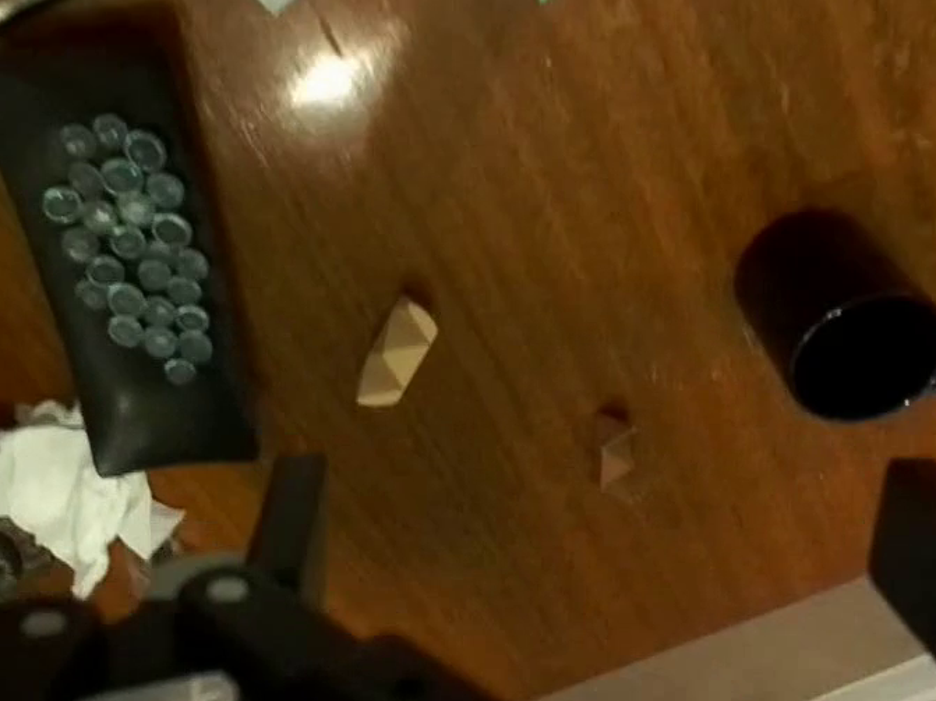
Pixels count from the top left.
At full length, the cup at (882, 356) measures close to 12 centimeters.
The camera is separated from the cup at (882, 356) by 56 centimeters.
